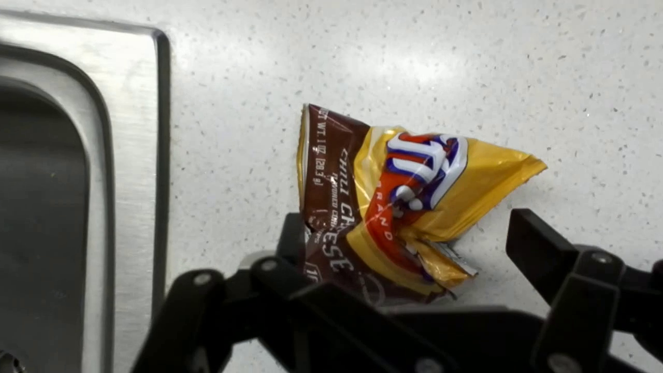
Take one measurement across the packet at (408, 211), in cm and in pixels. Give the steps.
Physical size ~ 8.5 cm
Edge pixels: (389, 304), (425, 134)
Size in the image = sqrt((425 - 389)**2 + (304 - 134)**2) = 174 px
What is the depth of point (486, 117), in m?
0.224
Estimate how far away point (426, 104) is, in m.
0.223
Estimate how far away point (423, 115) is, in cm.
22.4
